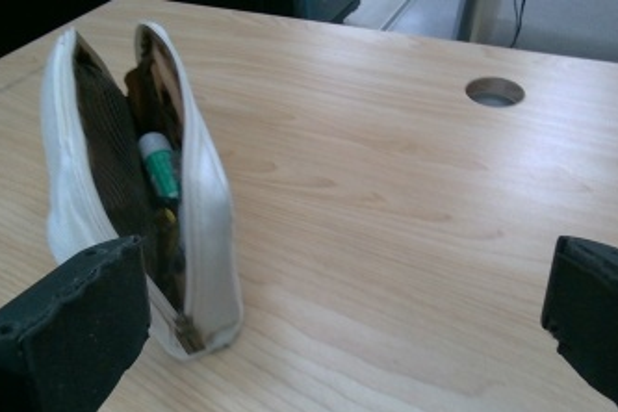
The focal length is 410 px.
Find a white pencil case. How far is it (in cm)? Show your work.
Location: (190, 255)
Opposite edges: (49, 202), (226, 183)
Size in the image = √((226 − 49)² + (202 − 183)²) = 178 px
Actual size ≈ 7.0 cm
Distance from the camera = focal length × actual size / size in the image = 410 × 7.0 / 178 = 16.1 cm
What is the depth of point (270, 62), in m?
0.42
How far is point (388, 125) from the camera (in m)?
0.34
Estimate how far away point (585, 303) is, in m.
0.08
